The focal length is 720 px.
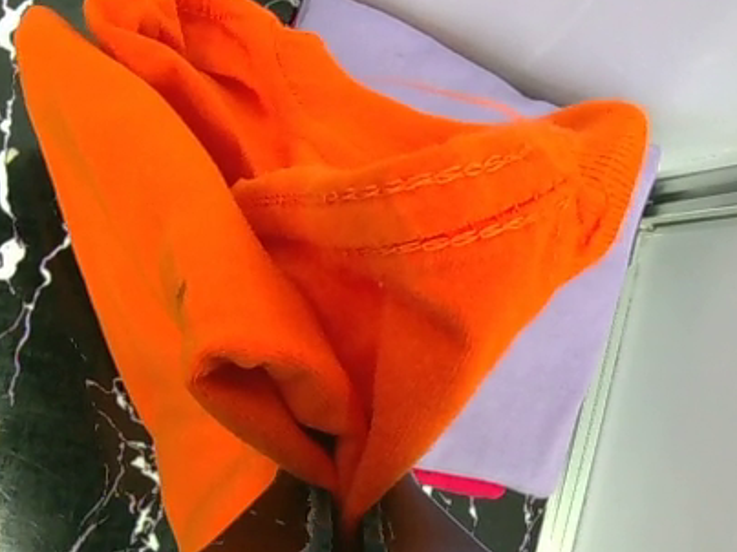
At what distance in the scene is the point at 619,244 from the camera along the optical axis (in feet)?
1.427

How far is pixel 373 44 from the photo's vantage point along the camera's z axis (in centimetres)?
38.5

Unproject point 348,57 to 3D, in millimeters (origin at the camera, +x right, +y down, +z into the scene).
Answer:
(-11, -111, 377)

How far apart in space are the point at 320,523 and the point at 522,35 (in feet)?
1.173

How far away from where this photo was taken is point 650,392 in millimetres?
514

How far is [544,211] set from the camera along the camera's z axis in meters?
0.118

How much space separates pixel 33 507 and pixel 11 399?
0.055 meters

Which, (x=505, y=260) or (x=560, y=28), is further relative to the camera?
(x=560, y=28)

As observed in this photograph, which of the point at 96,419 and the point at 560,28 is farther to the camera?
the point at 560,28

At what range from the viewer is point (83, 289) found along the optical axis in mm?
353

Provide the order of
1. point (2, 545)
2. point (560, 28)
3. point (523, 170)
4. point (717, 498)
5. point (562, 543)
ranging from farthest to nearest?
point (562, 543) > point (717, 498) > point (560, 28) > point (2, 545) > point (523, 170)

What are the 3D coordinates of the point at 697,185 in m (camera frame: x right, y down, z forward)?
(0.231, -0.063, 0.513)

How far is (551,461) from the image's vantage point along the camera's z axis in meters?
0.419

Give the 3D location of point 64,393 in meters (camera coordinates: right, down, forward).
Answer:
(-0.151, 0.059, 0.348)

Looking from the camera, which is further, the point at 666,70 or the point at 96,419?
the point at 666,70

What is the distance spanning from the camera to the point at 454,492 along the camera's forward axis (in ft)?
1.424

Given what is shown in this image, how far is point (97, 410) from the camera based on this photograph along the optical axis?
35.4 cm

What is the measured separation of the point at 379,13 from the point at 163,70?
22.1 cm

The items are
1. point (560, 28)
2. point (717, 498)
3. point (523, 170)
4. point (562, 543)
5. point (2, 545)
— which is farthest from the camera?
point (562, 543)

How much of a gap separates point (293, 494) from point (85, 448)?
0.289 m

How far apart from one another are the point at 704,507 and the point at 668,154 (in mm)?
234

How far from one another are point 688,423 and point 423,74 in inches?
11.44

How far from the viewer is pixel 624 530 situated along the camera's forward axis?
0.491 m
